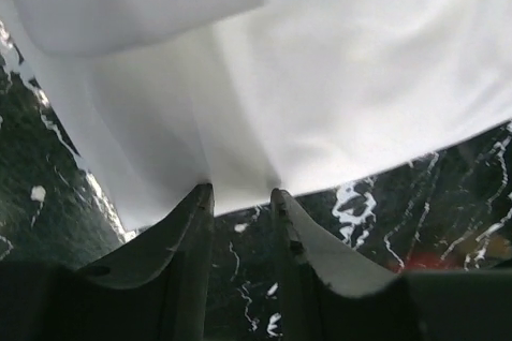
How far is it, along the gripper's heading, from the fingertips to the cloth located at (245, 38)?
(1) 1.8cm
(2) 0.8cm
1
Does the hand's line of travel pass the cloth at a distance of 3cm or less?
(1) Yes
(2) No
2
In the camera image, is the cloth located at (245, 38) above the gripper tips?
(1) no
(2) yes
2
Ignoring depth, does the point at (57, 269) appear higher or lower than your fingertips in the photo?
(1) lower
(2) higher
1
